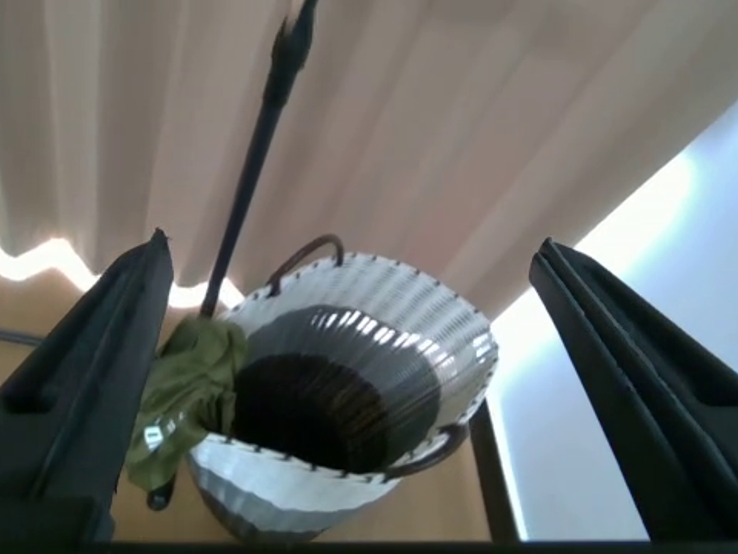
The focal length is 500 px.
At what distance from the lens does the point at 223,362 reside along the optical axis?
0.57m

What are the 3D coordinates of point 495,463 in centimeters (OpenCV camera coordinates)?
(29.4, 43.4, 117.7)

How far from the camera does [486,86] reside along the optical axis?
2.708ft

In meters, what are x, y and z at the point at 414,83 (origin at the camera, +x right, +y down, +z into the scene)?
(0.075, -0.319, 0.824)

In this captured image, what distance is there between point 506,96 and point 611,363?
77.9 cm

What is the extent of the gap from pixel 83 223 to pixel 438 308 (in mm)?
737

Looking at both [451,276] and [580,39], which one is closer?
[580,39]

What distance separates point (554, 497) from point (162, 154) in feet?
3.29

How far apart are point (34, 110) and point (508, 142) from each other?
2.659 ft

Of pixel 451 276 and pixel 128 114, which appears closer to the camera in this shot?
pixel 128 114

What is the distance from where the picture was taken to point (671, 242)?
86.8 cm

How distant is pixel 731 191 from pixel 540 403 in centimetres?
51.1

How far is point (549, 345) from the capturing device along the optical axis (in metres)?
1.06

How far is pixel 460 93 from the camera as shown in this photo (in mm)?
834

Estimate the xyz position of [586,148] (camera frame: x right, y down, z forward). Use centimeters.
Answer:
(37.5, -22.3, 88.9)

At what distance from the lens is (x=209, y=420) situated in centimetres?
55.8

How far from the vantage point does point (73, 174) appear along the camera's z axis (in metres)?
0.87

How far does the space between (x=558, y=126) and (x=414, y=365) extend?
0.48 m

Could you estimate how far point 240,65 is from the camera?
76.3cm

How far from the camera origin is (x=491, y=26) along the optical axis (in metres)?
0.76

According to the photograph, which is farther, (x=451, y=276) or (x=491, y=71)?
(x=451, y=276)
